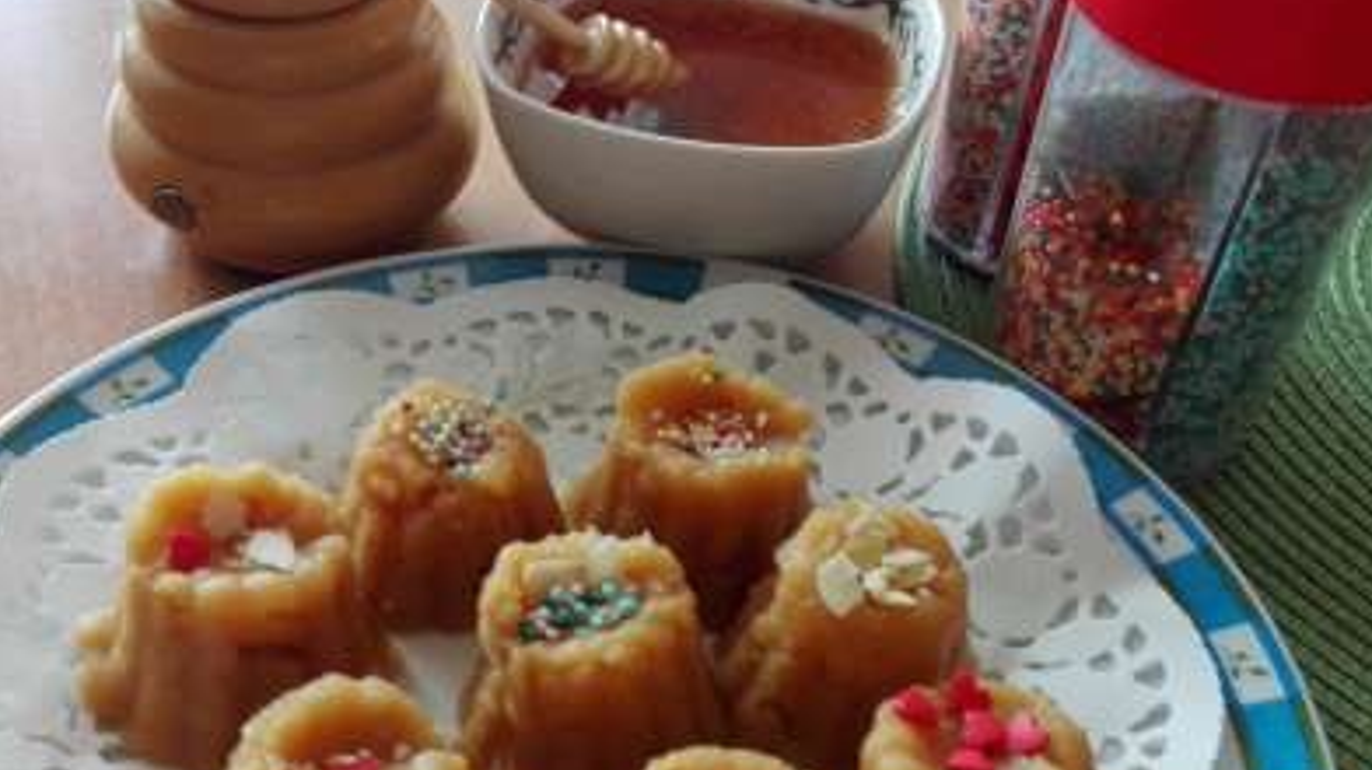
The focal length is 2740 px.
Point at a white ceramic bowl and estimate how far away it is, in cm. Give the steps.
Location: (694, 169)
Edges: (488, 92), (932, 82)
Size in pixels = √((932 - 488)² + (92 - 82)²) = 444 px
Physical size ≈ 9.8 cm
Depth = focal length · physical size / size in pixels = 2740 · 9.8 / 444 = 60.5 cm
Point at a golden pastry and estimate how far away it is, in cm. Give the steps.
Location: (222, 614)
Edges: (120, 733), (320, 495)
Size in pixels = √((320 - 120)² + (733 - 495)²) = 311 px
Physical size ≈ 6.0 cm
Depth = focal length · physical size / size in pixels = 2740 · 6.0 / 311 = 52.9 cm
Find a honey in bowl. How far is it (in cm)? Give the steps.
Location: (747, 71)
Edges: (565, 12), (894, 89)
Size in pixels = √((894 - 565)² + (89 - 12)²) = 338 px
Physical size ≈ 7.8 cm
Depth = focal length · physical size / size in pixels = 2740 · 7.8 / 338 = 63.2 cm
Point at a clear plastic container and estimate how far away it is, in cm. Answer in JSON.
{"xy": [1230, 82], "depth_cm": 53.4}
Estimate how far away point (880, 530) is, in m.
0.536
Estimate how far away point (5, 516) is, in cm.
54.0
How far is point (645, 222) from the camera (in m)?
0.607
